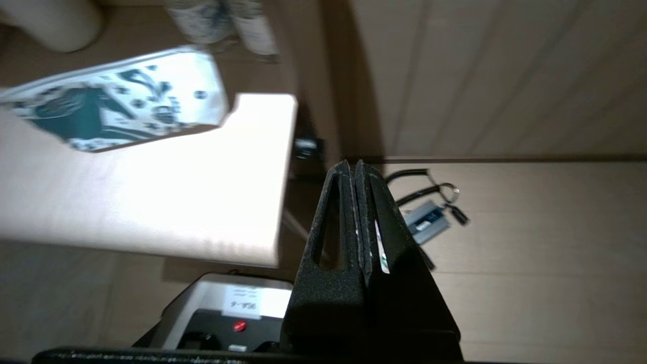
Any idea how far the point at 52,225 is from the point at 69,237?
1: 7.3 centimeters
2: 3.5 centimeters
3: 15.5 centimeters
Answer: 2
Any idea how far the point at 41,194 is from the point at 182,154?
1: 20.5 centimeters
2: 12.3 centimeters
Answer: 1
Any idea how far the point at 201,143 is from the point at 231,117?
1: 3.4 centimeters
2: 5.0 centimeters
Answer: 2
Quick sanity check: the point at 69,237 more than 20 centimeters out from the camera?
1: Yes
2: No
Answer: 1
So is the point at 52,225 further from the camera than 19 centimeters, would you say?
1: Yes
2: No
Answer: 1
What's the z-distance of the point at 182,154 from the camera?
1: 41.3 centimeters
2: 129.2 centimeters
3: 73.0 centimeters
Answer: 1
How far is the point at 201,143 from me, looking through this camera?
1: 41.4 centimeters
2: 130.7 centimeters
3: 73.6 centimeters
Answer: 1
